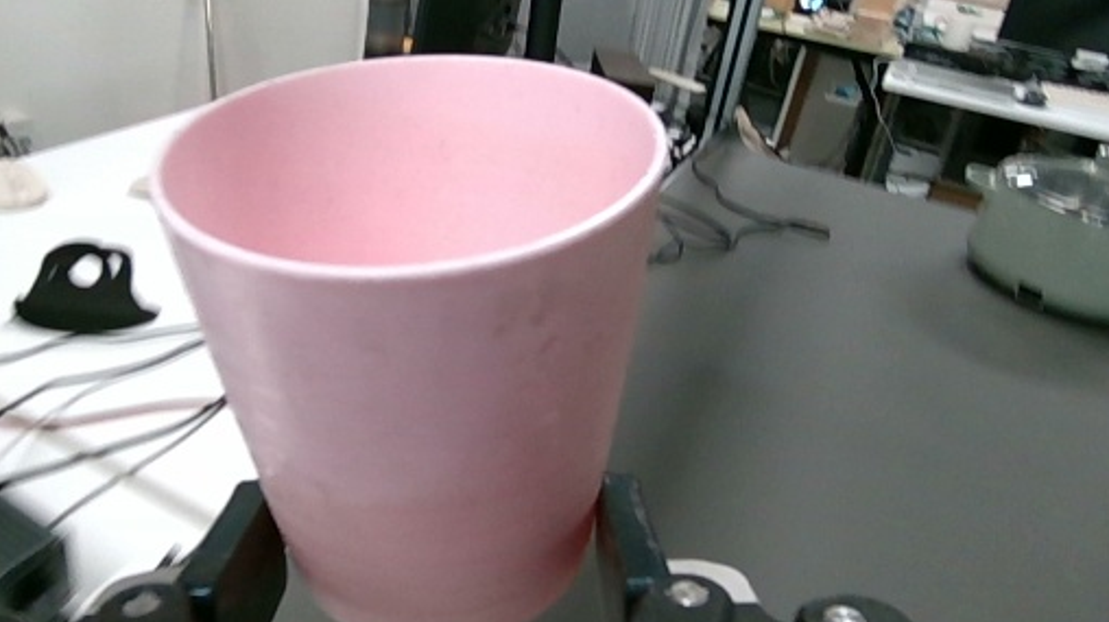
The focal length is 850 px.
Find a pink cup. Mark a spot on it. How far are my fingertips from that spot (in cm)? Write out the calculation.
Where the fingertips would meet: pixel (440, 555), depth ≈ 16.4 cm
Pink cup: pixel (411, 236), depth ≈ 15.7 cm
Ahead = object depth - fingertip depth = 15.7 - 16.4 = -0.7 cm
Right of the fingertips ≈ -0.5 cm
Down from the fingertips ≈ -6.2 cm
Distance = √(ahead² + right² + down²) = √((-0.7)² + (-0.5)² + (-6.2)²) = 6.3 cm
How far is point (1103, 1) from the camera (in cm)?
243.5
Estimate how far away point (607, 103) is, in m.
0.139
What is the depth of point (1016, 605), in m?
0.603
